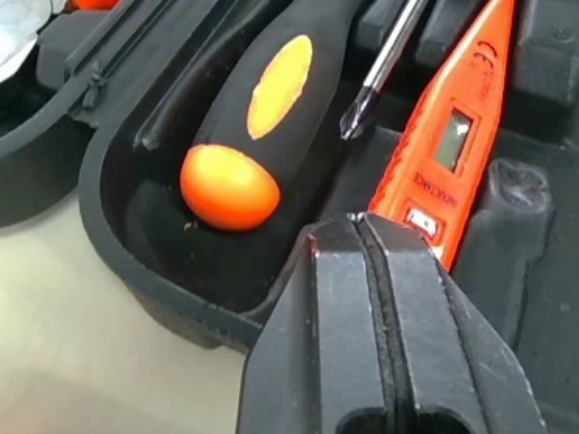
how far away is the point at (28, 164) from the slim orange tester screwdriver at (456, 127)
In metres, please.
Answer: Approx. 0.088 m
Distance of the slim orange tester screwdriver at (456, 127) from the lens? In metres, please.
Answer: Approx. 0.123 m
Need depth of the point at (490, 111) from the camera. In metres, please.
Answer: Approx. 0.129 m
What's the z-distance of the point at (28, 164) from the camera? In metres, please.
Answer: Approx. 0.127 m
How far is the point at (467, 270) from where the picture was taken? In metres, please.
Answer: Approx. 0.112 m
